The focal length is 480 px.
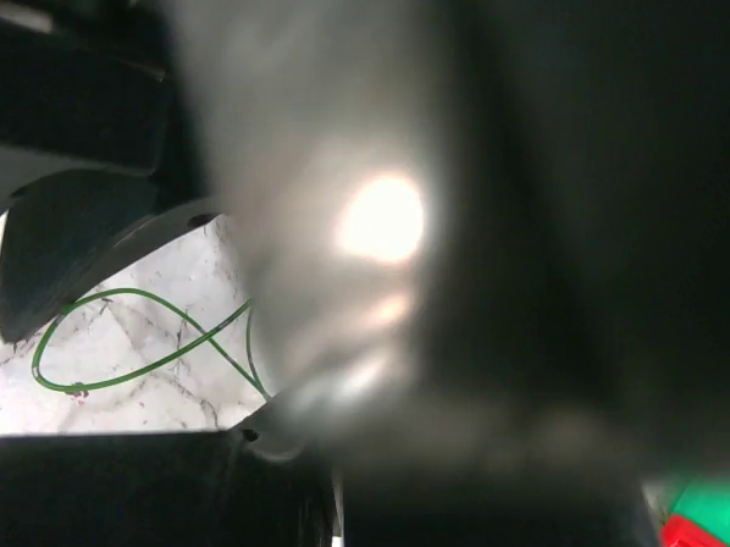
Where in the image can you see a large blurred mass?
(382, 230)

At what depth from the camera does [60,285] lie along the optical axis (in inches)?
4.46

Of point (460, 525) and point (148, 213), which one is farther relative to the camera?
point (148, 213)

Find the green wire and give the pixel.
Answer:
[125, 294]

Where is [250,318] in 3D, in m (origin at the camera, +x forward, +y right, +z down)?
(0.263, -0.062, 0.024)

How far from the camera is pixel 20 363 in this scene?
0.743 ft

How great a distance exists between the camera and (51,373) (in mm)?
230

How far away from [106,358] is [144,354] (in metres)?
0.017

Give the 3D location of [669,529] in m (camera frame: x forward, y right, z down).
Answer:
(0.317, 0.209, 0.175)

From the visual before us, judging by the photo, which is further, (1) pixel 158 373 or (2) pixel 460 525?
(1) pixel 158 373

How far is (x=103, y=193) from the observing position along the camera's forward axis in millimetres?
101

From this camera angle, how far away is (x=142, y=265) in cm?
24.8

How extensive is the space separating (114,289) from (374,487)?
0.248 meters

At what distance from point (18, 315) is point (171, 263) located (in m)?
0.131

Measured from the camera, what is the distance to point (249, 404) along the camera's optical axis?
25.9cm

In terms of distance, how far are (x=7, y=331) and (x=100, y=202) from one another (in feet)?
0.186

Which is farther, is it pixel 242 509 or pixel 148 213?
pixel 148 213

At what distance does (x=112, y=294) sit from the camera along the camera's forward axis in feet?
0.796

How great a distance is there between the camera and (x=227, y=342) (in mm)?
259
